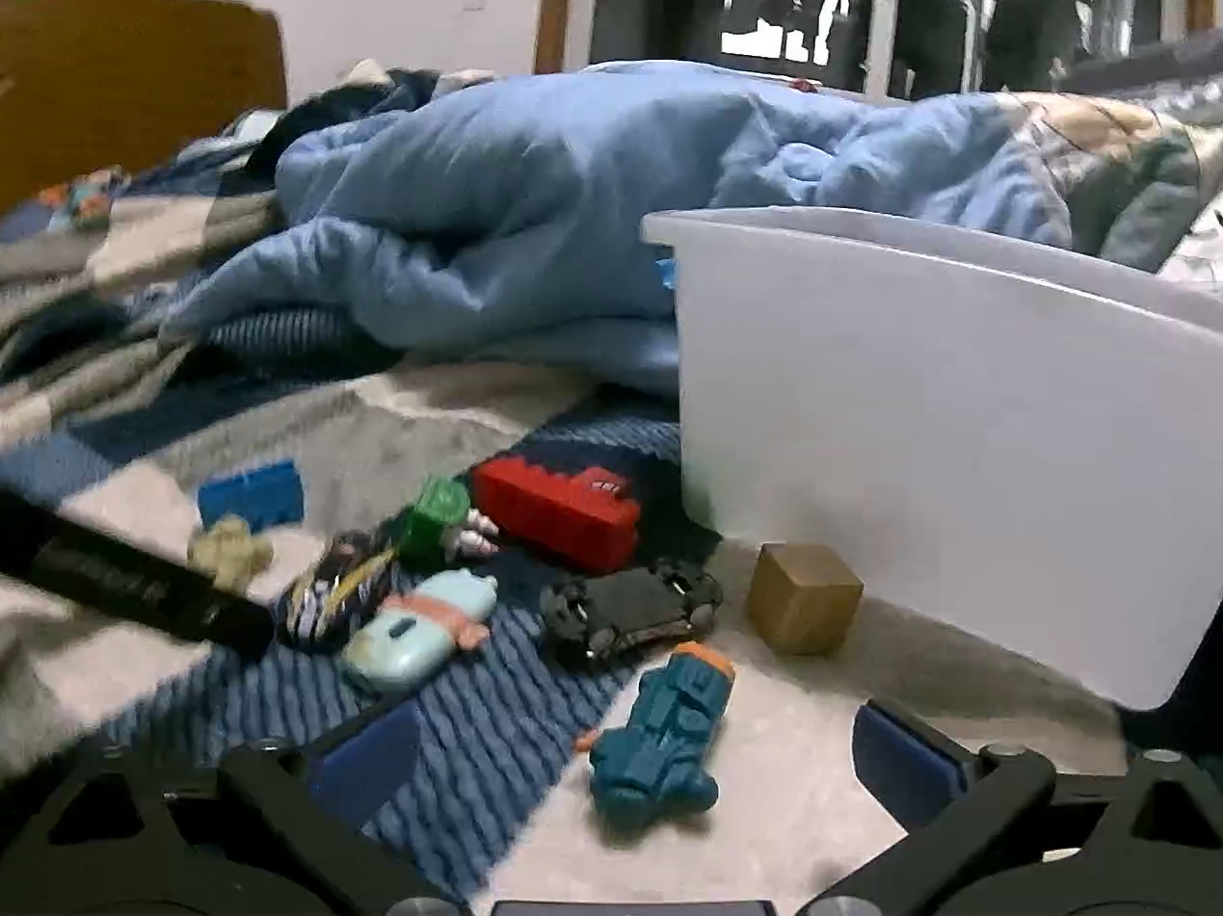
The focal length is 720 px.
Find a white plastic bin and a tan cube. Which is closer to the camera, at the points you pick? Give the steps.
White plastic bin: at (1041, 448), depth ≈ 20.6 cm
Tan cube: at (805, 595), depth ≈ 23.8 cm
Comparison: 20.6 < 23.8
Closer: white plastic bin
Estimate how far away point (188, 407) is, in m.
0.407
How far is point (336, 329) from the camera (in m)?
0.467
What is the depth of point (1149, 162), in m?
0.336
